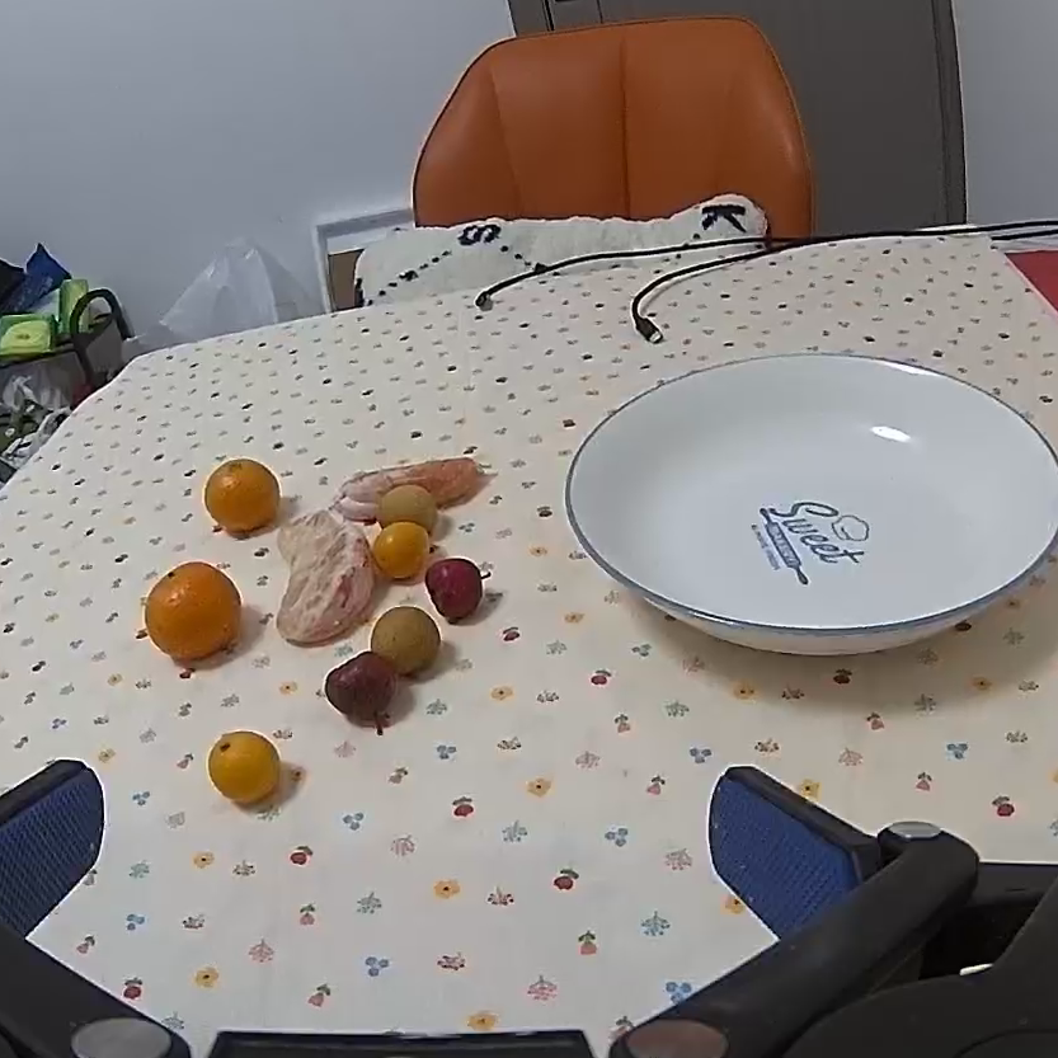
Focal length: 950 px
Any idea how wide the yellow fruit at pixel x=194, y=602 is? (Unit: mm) About 42 mm.
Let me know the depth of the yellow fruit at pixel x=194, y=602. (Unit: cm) The yellow fruit at pixel x=194, y=602 sits about 39.5 cm away.
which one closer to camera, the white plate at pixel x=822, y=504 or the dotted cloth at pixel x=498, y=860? Closer: the dotted cloth
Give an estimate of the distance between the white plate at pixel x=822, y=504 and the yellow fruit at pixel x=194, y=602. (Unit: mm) Best guess: 273 mm.
